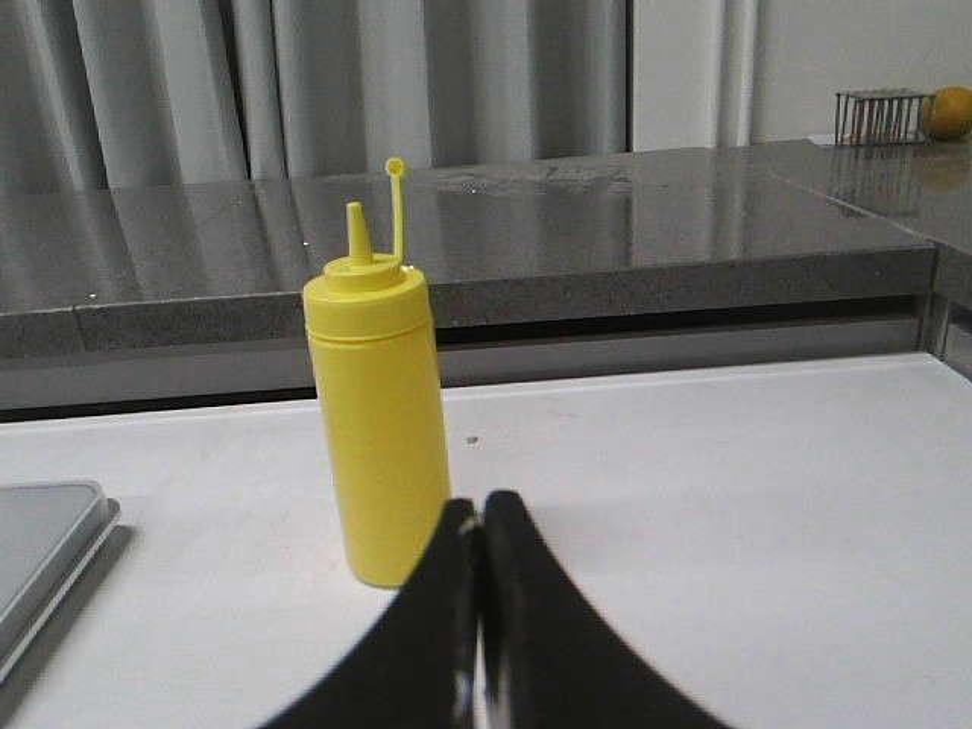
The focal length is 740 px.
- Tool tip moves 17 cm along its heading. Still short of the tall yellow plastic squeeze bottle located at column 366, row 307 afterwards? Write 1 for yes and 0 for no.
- 1
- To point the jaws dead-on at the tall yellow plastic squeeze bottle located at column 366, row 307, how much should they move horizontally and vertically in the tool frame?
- left by 5.3 cm, then down by 2.8 cm
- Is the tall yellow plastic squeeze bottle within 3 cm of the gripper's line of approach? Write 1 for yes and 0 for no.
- 0
